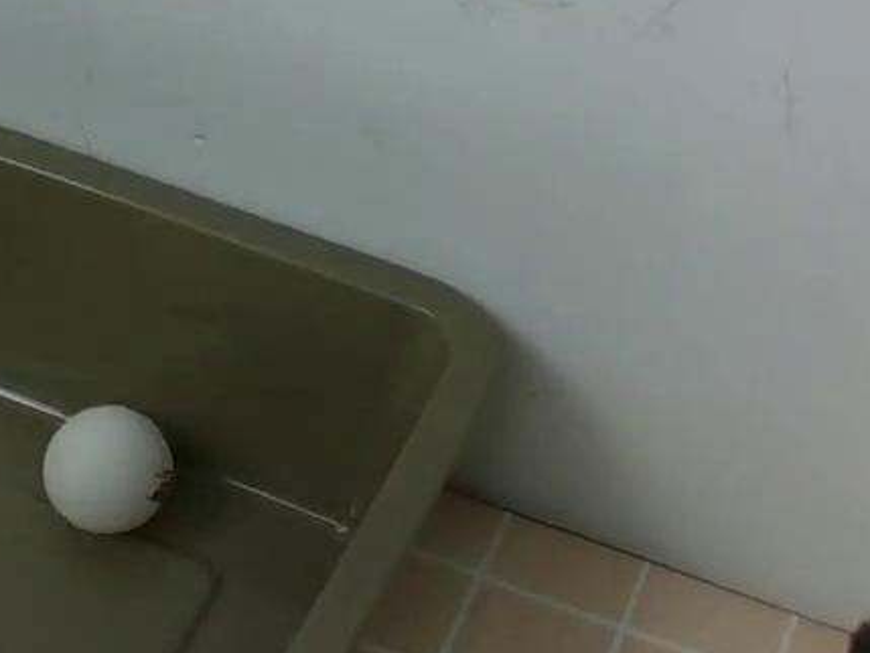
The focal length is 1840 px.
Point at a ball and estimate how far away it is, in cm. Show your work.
Location: (104, 453)
Opposite edges: (79, 525), (133, 410)
Apparent size = sqrt((133 - 79)^2 + (525 - 410)^2) = 127 px
Physical size: about 3.9 cm
Distance from the camera = focal length * physical size / apparent size = 1840 * 3.9 / 127 = 56.5 cm
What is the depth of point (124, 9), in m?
0.540
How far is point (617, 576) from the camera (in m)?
0.591
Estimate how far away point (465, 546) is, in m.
0.597
